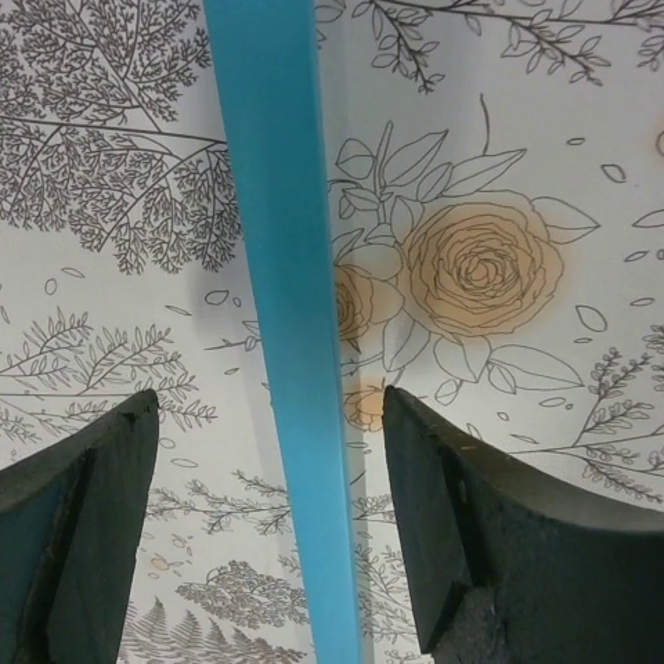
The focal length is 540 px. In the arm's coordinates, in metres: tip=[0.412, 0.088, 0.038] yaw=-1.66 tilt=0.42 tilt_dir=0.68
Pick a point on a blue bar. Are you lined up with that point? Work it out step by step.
Blue bar: pixel (260, 38)
Spot straight below the gripper: (280, 382)
Offset right in the image: about -0.004 m
Offset up in the image: about 0.089 m
Image right, in the arm's axes = (cos(yaw), sin(yaw)) = (cos(-1.66), sin(-1.66)) = (-0.089, -0.996)
Image up, in the arm's axes = (-sin(yaw), cos(yaw)) = (0.996, -0.089)
Move = offset right * image right + offset up * image up = -0.004 * (-0.089, -0.996) + 0.089 * (0.996, -0.089) = (0.089, -0.004) m
Goal = tip + move = (0.412, 0.088) + (0.089, -0.004) = (0.501, 0.084) m
Distance to move = sqrt(0.089^2 + (-0.004)^2) = 0.089 m
Lined up (within 0.02 m)? 0.089 >= 0.02, so no
